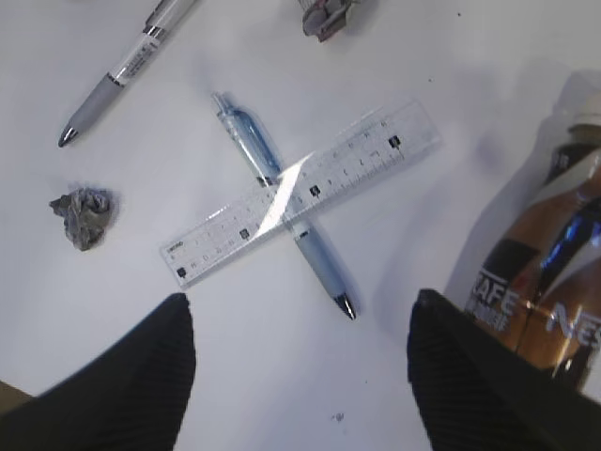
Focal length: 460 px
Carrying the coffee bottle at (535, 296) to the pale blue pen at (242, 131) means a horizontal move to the left in the frame.
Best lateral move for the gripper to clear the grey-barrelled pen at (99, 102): right.
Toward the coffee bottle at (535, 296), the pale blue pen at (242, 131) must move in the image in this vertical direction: down.
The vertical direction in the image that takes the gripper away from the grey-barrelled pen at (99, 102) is down.
